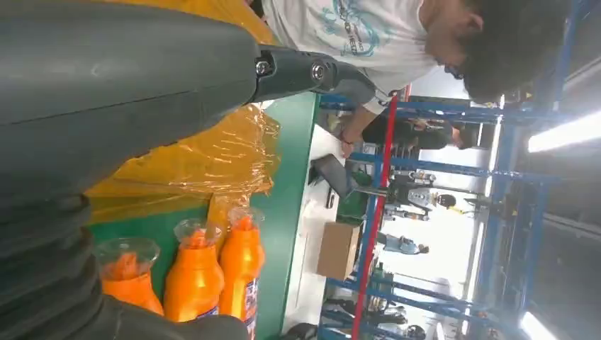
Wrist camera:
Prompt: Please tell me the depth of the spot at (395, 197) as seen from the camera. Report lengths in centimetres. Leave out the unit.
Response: 341.1

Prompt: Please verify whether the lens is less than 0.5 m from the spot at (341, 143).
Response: nope

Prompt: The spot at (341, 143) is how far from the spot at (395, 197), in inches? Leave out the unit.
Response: 92.8

